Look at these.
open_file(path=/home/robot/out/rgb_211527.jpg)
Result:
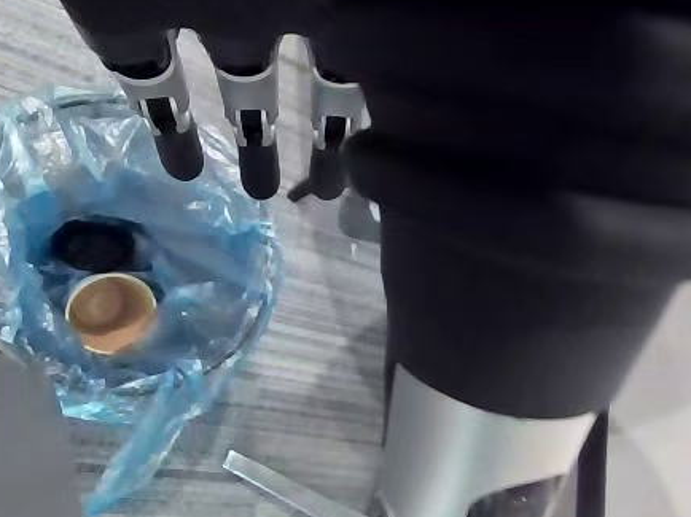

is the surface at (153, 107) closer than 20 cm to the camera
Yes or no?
yes
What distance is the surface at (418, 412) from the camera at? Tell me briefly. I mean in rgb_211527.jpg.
7.0 cm or so.
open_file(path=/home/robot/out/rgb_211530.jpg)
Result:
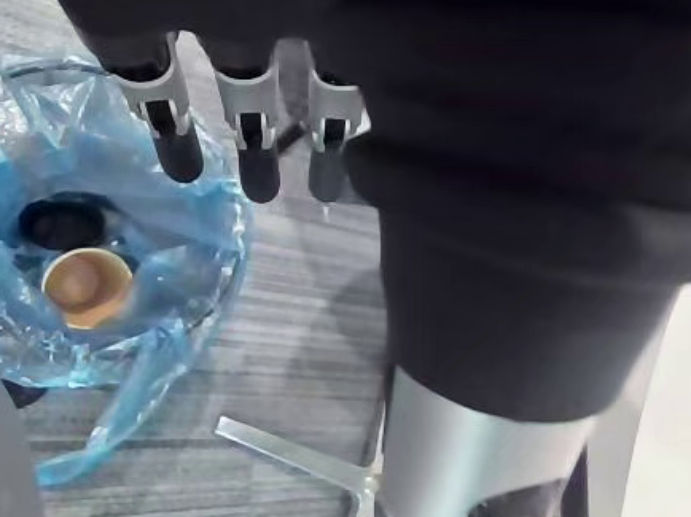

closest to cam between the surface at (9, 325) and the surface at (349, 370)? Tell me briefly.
Looks like the surface at (9, 325).
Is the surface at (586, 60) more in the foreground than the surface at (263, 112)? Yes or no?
yes
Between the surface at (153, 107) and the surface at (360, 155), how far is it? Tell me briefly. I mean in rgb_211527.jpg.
About 11.2 cm, straight-line.
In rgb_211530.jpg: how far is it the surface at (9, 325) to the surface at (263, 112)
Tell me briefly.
About 26.7 cm apart.
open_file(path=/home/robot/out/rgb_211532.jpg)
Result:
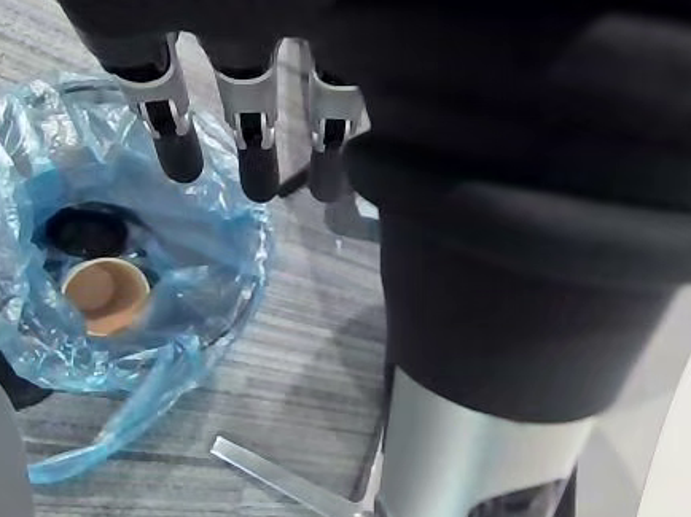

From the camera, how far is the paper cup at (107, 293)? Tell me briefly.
Depth: 51.7 cm.
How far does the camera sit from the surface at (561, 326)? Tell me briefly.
The depth is 5.3 cm.
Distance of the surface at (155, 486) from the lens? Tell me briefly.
I'd say 56.5 cm.
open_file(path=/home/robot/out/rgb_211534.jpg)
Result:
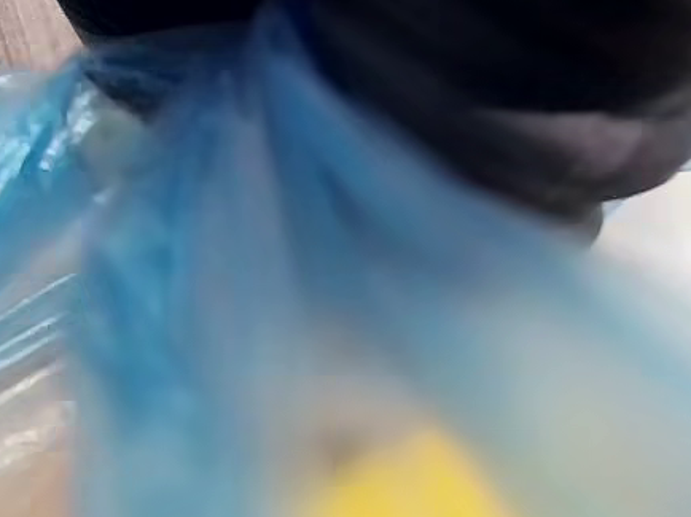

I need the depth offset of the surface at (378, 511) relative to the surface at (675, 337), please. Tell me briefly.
Approximately -5.7 cm.
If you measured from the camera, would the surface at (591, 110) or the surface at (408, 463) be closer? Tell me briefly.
The surface at (591, 110), it seems.
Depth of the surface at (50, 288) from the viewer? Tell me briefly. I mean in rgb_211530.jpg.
47.3 cm.
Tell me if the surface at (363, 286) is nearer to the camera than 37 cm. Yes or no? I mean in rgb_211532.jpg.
no
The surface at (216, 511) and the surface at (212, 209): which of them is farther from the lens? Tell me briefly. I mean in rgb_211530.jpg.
The surface at (216, 511) is further.
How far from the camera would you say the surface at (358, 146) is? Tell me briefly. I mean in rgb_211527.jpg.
Close to 6.0 cm.
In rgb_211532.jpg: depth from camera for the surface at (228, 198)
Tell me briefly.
The surface at (228, 198) sits about 43.5 cm away.
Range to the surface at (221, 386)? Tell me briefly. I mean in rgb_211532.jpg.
Maybe 62.0 cm.
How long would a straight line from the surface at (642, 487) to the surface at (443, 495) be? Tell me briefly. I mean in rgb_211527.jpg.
About 99.5 cm.
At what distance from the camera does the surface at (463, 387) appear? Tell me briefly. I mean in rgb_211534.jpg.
About 10.8 cm from the camera.
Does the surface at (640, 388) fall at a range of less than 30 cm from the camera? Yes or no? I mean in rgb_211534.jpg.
yes
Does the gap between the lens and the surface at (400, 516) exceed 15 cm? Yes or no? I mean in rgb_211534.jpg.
no
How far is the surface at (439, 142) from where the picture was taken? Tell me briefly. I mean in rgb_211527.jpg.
5.4 cm or so.
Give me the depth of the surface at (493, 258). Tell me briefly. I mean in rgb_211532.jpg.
I'd say 5.1 cm.
